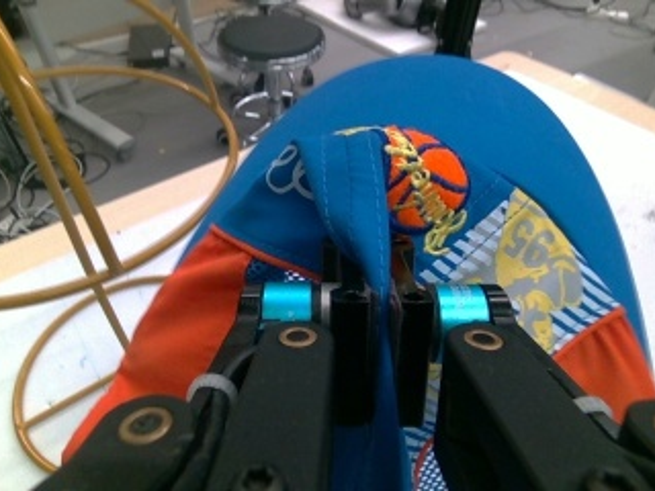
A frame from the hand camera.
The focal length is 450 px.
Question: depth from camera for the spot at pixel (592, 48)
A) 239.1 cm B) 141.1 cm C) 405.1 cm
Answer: A

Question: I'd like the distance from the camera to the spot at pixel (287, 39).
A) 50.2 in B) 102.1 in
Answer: A

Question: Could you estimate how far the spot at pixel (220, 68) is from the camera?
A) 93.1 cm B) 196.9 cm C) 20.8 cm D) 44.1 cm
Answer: B

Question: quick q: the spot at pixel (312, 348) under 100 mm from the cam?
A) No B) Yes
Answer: B

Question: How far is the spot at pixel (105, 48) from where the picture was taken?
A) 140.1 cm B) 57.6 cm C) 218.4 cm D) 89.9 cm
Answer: C

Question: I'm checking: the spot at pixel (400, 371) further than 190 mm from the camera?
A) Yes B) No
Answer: B

